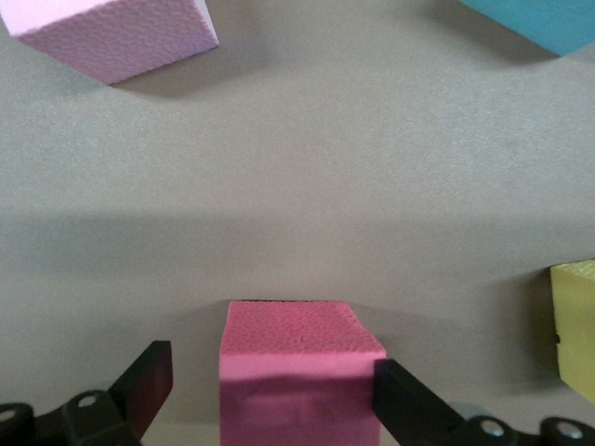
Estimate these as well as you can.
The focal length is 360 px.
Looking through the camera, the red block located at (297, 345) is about 13.2 cm away.
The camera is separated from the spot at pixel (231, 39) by 17.2 cm.
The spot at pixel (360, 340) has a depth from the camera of 13.8 cm.
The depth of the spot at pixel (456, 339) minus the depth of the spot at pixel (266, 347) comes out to 5.9 cm.
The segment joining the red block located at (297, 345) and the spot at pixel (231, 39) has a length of 14.3 cm.
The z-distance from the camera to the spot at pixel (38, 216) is 18.3 cm.
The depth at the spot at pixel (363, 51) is 17.2 cm.
